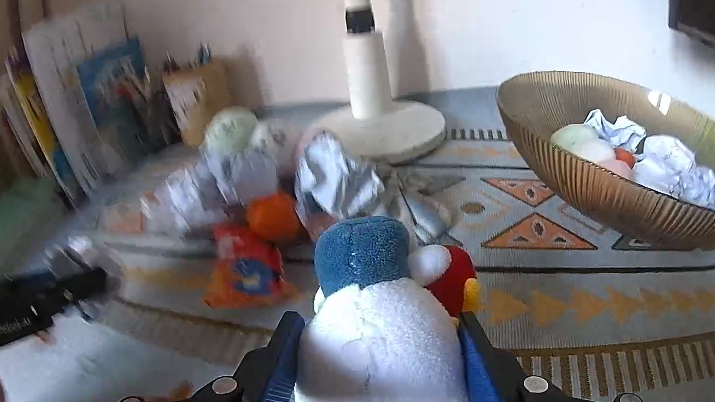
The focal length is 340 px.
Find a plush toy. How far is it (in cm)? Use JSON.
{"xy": [380, 341], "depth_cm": 9.8}
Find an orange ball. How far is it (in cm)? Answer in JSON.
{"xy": [274, 218], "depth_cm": 21.2}
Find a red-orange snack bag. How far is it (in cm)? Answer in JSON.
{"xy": [244, 272], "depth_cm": 19.2}
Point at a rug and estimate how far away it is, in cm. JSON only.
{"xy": [618, 300], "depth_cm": 15.7}
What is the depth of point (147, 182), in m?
0.381
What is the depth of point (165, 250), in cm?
25.2
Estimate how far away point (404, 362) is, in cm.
9.5
